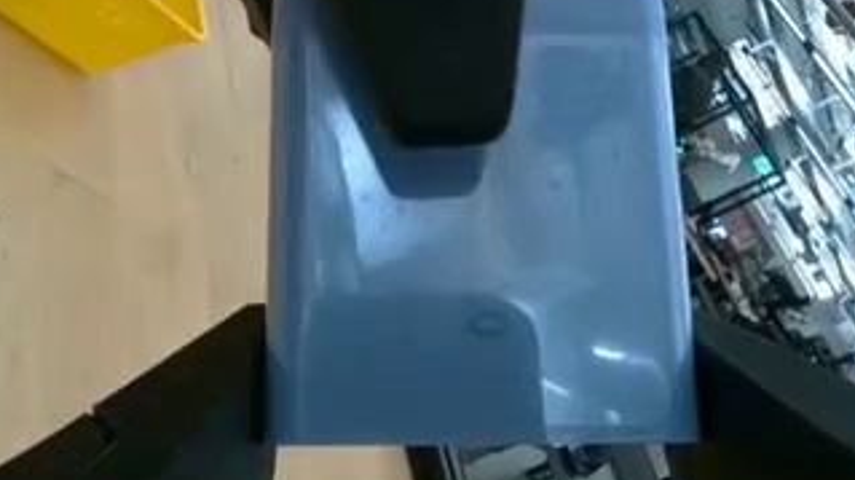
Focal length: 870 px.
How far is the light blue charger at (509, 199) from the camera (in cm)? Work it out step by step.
Real span ≈ 4.3 cm
Endpoints: (272, 202), (679, 197)
Apparent span = √((679 − 272)² + (202 − 197)²) = 407 px
Distance = focal length × real span ÷ apparent span = 870 × 4.3 ÷ 407 = 9.2 cm
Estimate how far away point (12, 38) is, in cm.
35.2
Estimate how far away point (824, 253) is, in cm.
447.2
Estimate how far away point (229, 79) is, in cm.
52.5
